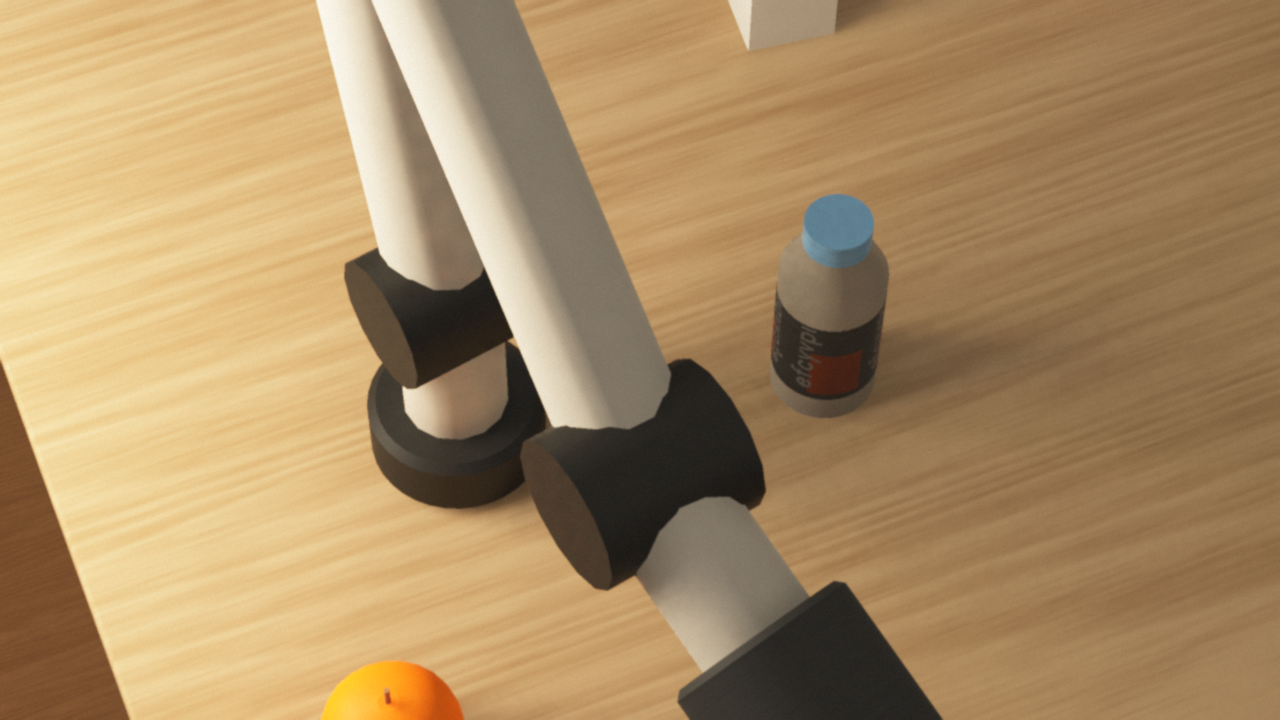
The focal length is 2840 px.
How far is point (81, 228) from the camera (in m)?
1.348
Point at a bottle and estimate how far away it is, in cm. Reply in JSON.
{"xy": [829, 310], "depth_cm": 122.3}
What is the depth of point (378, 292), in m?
1.156
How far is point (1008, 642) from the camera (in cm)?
122.5
